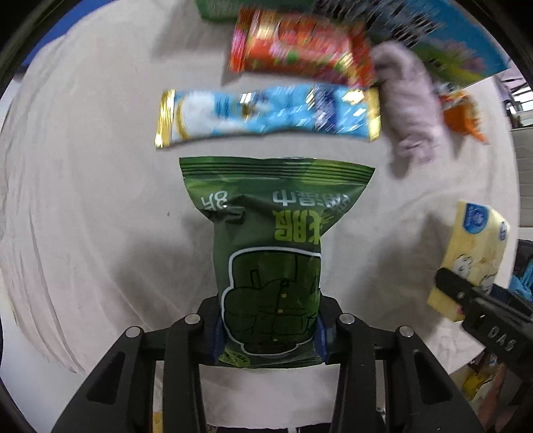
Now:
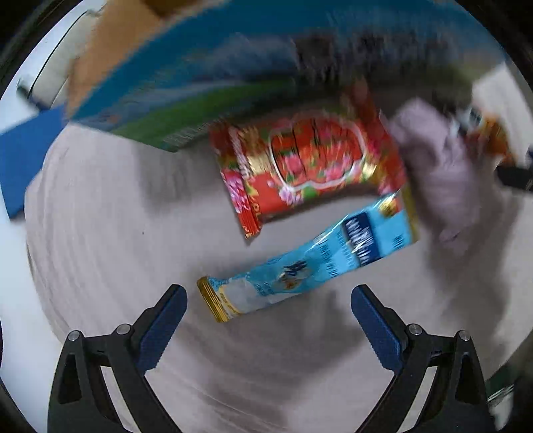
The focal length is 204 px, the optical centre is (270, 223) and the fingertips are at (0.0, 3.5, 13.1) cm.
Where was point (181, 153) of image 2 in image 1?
[207, 23]
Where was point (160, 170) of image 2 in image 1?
[182, 27]
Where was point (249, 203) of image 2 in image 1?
[243, 48]
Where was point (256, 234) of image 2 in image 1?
[236, 74]
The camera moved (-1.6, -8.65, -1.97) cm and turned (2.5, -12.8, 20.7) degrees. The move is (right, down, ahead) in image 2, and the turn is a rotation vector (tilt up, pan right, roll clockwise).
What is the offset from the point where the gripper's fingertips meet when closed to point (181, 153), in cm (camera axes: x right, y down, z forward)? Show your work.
Same point in image 1: (207, 23)
Lens distortion: too large to triangulate
Depth: about 14.5 cm
Right of the camera: about -7.2 cm
Down from the camera: about -5.6 cm
From the fingertips = (right, down, depth) - fingertips = (-7.2, -5.6, 14.5) - (0.0, 3.5, 13.1) = (-7.2, -9.1, 1.4) cm
Between the fingers? no
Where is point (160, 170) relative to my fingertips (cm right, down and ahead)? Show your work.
Same point in image 1: (182, 27)
Lens distortion: too large to triangulate
Depth: about 14.8 cm
Right of the camera: about -9.2 cm
Down from the camera: about -4.5 cm
From the fingertips = (right, down, depth) - fingertips = (-9.2, -4.5, 14.8) - (0.0, 3.5, 13.1) = (-9.2, -8.0, 1.7) cm
Between the fingers? no
